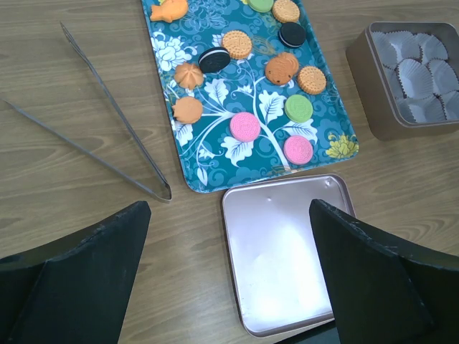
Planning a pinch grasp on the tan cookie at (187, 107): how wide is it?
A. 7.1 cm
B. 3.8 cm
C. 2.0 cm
B
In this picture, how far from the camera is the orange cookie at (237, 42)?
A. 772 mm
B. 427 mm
B
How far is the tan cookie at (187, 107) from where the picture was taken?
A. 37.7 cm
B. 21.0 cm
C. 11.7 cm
A
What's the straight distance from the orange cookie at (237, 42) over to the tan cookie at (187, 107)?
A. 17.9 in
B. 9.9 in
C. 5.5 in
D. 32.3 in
C
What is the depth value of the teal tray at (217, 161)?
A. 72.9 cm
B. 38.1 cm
B
